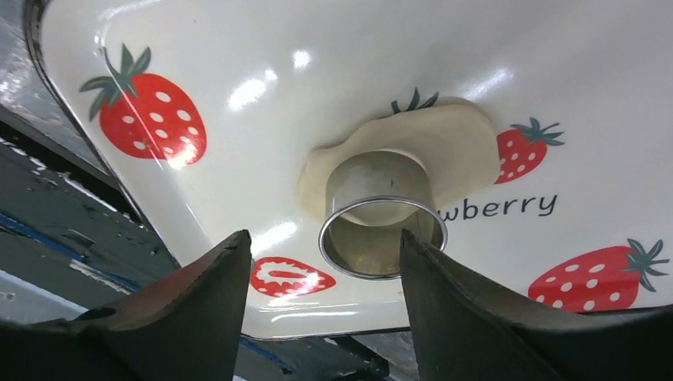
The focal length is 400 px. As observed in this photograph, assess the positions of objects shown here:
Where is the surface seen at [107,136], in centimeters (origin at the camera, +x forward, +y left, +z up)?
(18.4, 10.9, 2.6)

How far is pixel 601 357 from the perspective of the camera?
4.5 centimetres

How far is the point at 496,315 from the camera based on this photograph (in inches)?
2.78

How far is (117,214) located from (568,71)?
0.253 m

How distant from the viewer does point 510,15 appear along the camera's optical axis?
158 millimetres

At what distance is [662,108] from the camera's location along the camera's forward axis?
18.4 cm

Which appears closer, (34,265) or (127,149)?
(127,149)

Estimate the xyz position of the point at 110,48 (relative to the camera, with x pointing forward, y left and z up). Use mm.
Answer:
(165, 96, 60)

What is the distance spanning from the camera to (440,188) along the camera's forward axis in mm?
212

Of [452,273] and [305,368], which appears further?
[305,368]

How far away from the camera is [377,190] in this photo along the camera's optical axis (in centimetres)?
17.8

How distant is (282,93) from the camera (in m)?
0.181

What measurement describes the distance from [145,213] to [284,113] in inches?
3.85

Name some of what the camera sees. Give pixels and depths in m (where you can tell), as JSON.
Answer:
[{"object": "white tray", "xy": [218, 27], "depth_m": 0.161}, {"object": "dough", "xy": [455, 141], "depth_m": 0.192}, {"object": "ring cutter", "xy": [380, 178]}]

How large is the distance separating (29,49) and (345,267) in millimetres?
176

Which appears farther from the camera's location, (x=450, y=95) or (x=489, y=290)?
(x=450, y=95)

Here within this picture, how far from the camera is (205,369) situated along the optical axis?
93 millimetres
